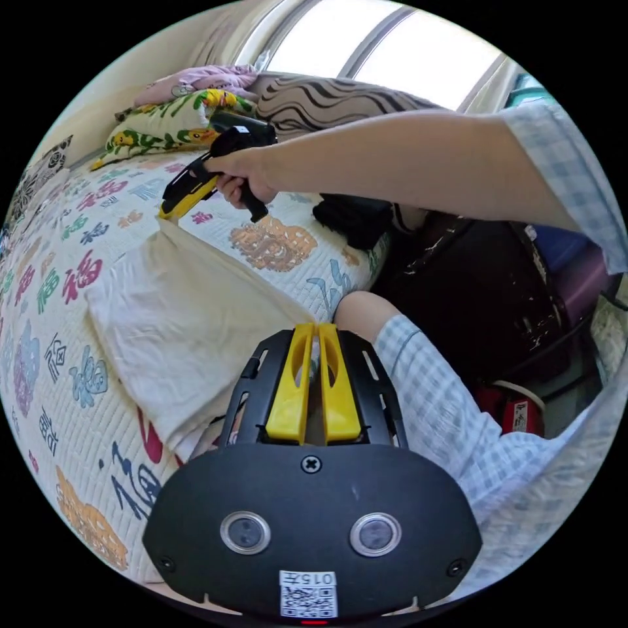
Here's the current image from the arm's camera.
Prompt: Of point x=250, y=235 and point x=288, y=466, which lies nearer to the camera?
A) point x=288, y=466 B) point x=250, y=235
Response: A)

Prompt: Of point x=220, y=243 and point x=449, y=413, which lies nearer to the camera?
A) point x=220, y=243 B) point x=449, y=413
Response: B)

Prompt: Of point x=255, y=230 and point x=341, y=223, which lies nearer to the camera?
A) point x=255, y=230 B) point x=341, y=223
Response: A)

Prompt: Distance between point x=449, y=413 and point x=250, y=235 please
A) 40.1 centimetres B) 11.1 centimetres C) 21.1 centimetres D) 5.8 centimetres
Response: A)

